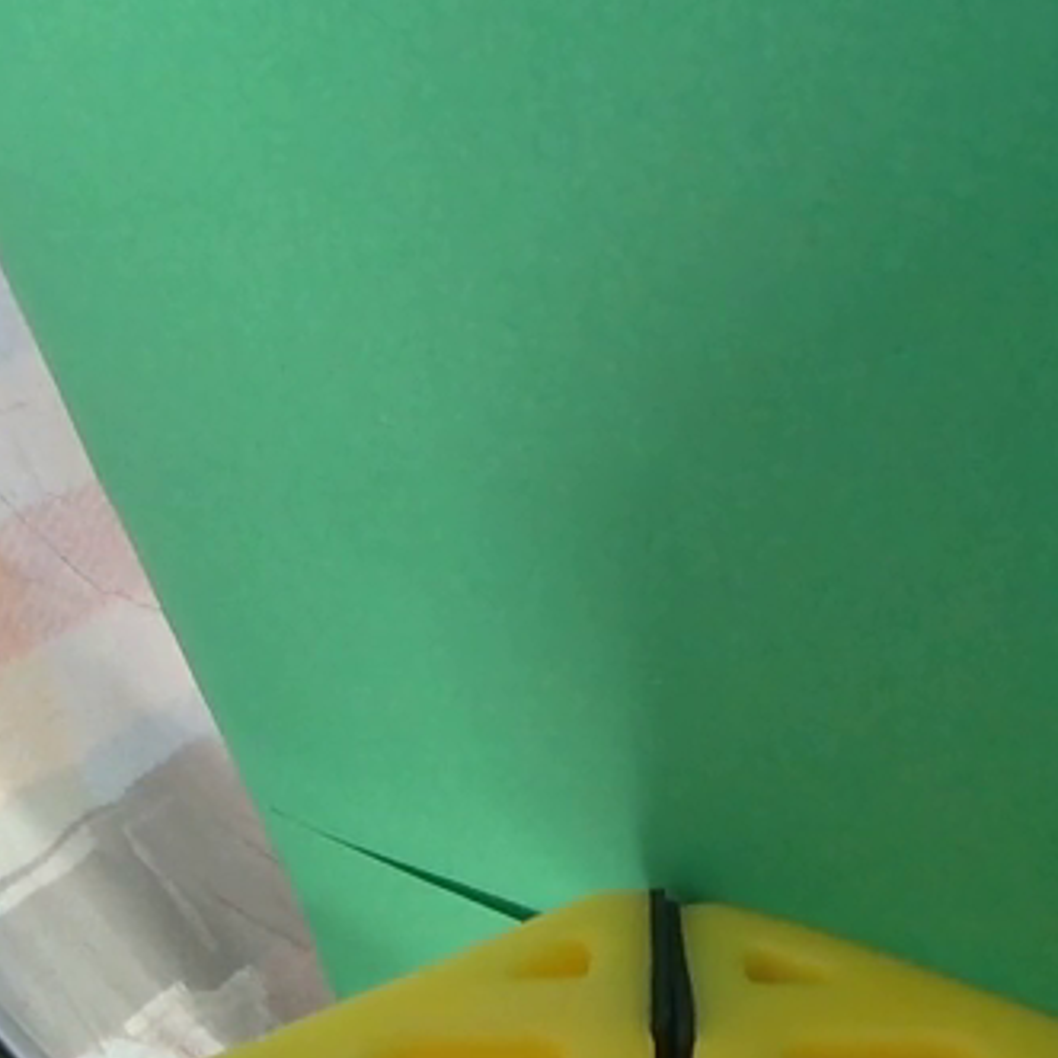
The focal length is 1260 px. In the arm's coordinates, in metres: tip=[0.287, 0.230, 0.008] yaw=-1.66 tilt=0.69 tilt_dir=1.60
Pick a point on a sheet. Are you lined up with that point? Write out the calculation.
Sheet: at (615, 289)
Where the gripper would land if lowered vertically: (679, 957)
Gap right in the picture ≈ -0.002 m
Gap up in the picture ≈ 0.053 m
Picture right, in the arm's axes = (cos(yaw), sin(yaw)) = (cos(-1.66), sin(-1.66)) = (-0.089, -0.996)
Picture up, in the arm's axes = (-sin(yaw), cos(yaw)) = (0.996, -0.089)
Move = gap right * picture right + gap up * picture up = -0.002 * (-0.089, -0.996) + 0.053 * (0.996, -0.089) = (0.053, -0.003) m
New position = tip + move = (0.287, 0.230) + (0.053, -0.003) = (0.340, 0.227) m
Length of the move = sqrt(0.053^2 + (-0.003)^2) = 0.053 m
Lined up (within 0.02 m)? 0.053 >= 0.02, so no
